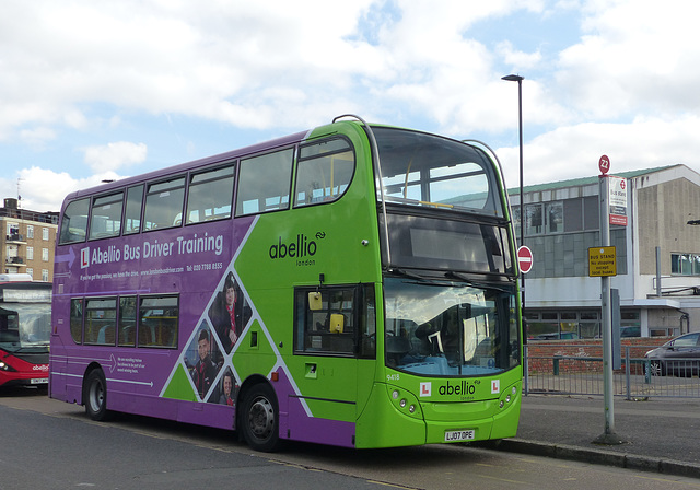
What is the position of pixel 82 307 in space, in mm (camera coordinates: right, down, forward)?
(-5108, 1201, 15906)

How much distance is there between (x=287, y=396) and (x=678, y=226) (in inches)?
1729

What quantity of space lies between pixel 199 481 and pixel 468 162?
17.9 ft

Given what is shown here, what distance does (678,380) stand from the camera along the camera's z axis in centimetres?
1889

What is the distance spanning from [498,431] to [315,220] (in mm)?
3571

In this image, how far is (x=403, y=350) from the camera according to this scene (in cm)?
985

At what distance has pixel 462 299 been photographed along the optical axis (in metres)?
10.5

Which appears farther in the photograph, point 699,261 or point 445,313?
point 699,261

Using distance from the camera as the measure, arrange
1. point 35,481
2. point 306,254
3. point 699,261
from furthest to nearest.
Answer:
point 699,261, point 306,254, point 35,481

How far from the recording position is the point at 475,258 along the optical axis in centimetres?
1074

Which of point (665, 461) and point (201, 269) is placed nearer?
point (665, 461)

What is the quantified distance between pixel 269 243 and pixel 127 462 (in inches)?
134

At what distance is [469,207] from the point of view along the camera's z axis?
11.0 meters

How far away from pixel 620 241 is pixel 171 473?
135 ft

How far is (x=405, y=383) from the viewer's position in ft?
32.0

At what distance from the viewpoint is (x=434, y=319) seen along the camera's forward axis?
33.2ft

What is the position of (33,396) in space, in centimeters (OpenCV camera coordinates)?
(-824, 394, 2167)

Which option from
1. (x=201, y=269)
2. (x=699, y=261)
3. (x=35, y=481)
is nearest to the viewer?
(x=35, y=481)

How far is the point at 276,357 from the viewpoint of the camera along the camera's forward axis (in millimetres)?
11219

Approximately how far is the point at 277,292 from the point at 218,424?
2.41 meters

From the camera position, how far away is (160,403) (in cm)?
1367

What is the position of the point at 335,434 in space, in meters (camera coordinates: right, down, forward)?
(-0.18, 2.31, 10.13)

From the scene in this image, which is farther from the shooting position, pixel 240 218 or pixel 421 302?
pixel 240 218
